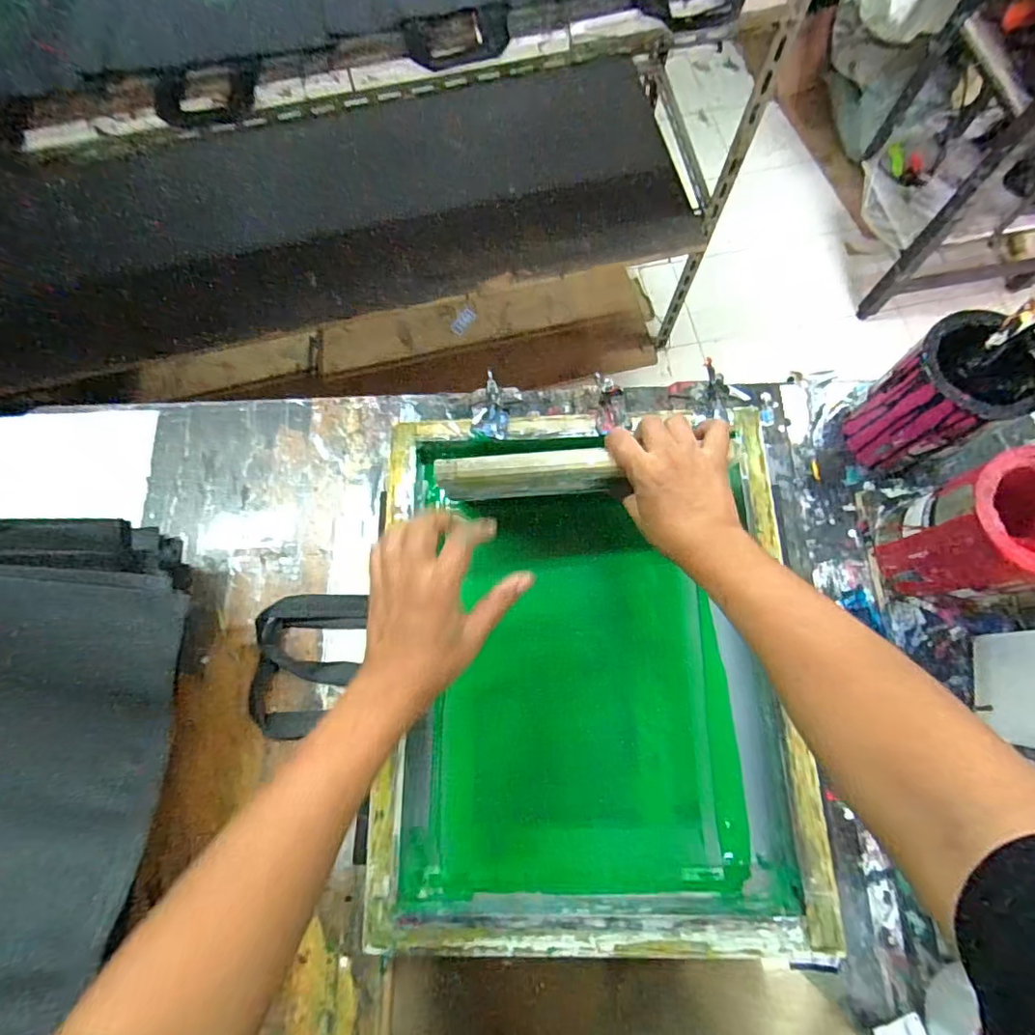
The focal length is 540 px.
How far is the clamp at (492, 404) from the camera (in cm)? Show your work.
Edge pixels: (491, 369), (482, 437)
Actual span ~ 7.3 cm
Apparent span = sqrt((491 - 482)**2 + (437 - 369)**2) = 69 px
Depth = focal length * actual span / apparent span = 540 * 7.3 / 69 = 57.1 cm
